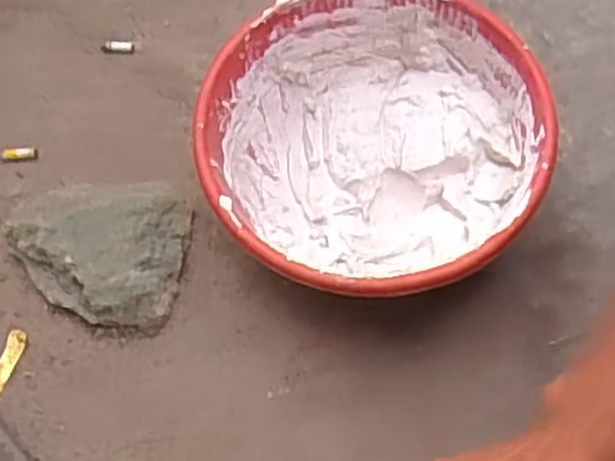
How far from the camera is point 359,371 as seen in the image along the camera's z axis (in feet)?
1.93

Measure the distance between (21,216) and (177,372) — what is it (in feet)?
0.56

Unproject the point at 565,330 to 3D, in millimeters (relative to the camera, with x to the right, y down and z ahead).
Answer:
(199, 77, 582)

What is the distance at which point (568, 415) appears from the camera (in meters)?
0.34

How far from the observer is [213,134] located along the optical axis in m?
0.58

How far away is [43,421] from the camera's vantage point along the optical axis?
59.2 centimetres

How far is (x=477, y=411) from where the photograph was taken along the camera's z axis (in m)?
0.56

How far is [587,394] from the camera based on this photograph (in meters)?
0.35

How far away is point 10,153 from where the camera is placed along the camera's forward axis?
0.69 m

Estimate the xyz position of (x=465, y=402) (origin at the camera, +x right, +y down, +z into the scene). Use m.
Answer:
(0.118, 0.127, 0.566)

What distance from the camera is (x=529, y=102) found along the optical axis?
1.906 ft

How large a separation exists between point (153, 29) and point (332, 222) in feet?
0.90

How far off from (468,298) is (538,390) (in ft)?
0.28

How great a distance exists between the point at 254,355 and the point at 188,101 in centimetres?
24.1

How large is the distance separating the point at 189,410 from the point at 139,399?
3.9cm

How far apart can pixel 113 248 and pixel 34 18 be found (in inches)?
12.00

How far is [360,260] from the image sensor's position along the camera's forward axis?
59.6 cm

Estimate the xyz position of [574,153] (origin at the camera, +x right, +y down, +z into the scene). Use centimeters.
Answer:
(22.9, -6.6, 64.7)
